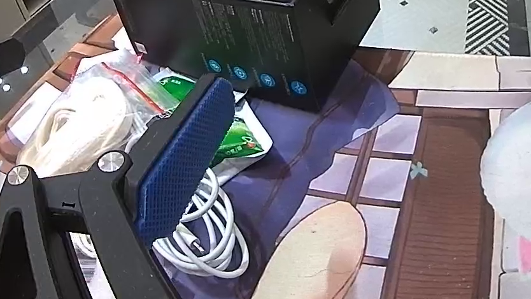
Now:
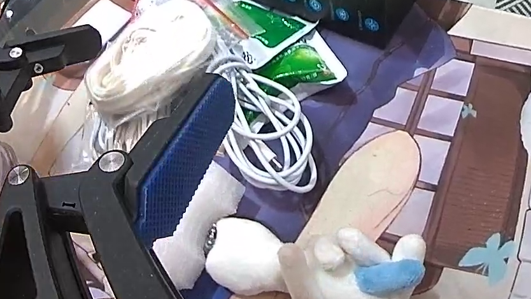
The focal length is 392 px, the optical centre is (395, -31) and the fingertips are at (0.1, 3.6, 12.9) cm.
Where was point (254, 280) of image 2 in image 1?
out of view
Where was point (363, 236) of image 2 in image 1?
out of view
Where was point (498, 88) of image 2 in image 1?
[451, 140]
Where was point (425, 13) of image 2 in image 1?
[362, 68]
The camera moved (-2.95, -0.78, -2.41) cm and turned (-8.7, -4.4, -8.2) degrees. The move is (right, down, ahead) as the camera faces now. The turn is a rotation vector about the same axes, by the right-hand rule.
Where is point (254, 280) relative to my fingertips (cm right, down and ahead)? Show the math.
Match in image 1: out of view, so can't triangulate
Depth by eye ≈ 11.9 cm
Right of the camera ≈ -6.0 cm
Down from the camera ≈ 13.2 cm
Offset = (right, down, depth) − fingertips = (-6.0, 13.2, 11.9) − (0.1, 3.6, 12.9) = (-6.1, 9.6, -1.0) cm
Would closing now pinch that exact spot? no
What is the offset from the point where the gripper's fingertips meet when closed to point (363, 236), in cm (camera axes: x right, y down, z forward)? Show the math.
Match in image 1: out of view, so can't triangulate
Depth by eye ≈ 13.0 cm
Right of the camera ≈ -1.3 cm
Down from the camera ≈ 10.7 cm
Offset = (right, down, depth) − fingertips = (-1.3, 10.7, 13.0) − (0.1, 3.6, 12.9) = (-1.4, 7.1, 0.1) cm
Would closing now pinch that exact spot? no
